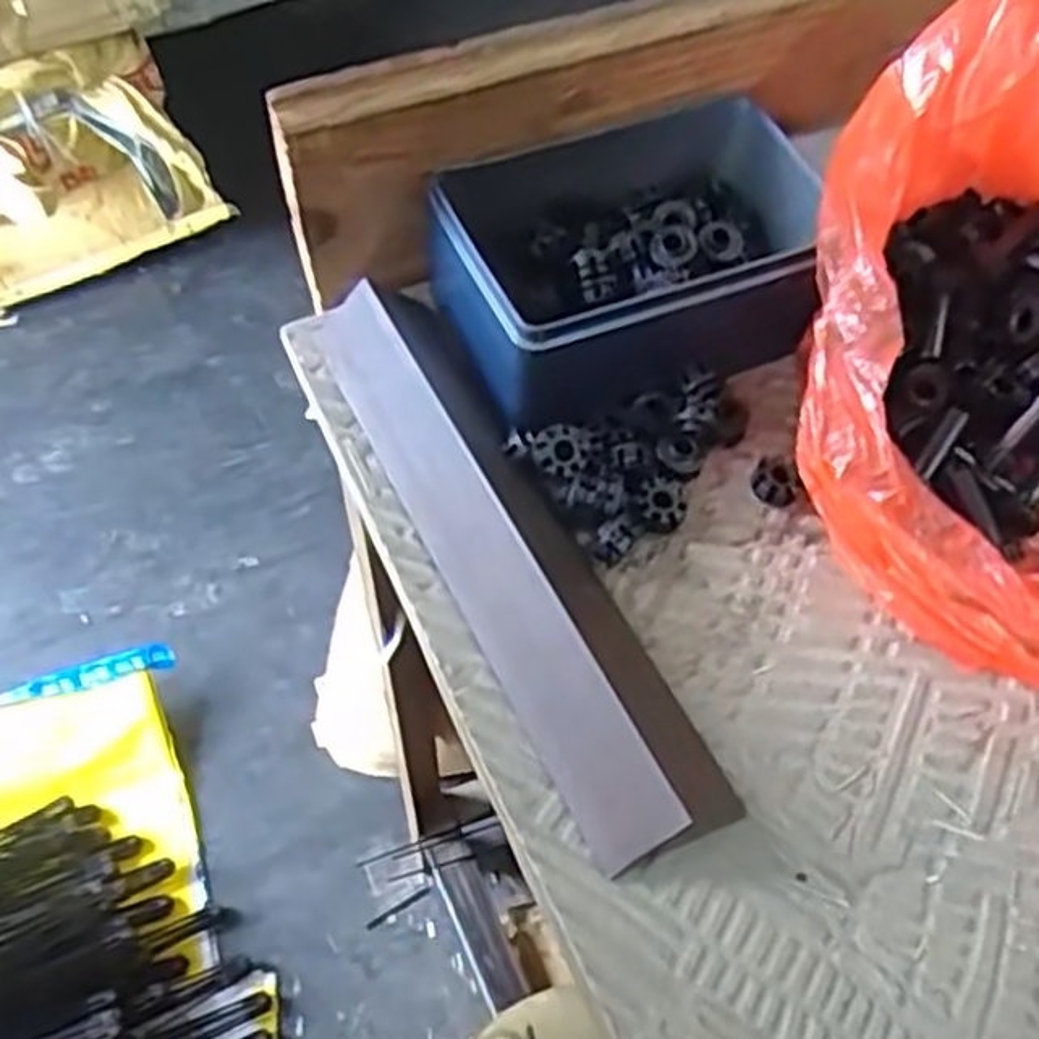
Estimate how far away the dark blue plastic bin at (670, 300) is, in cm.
42.5
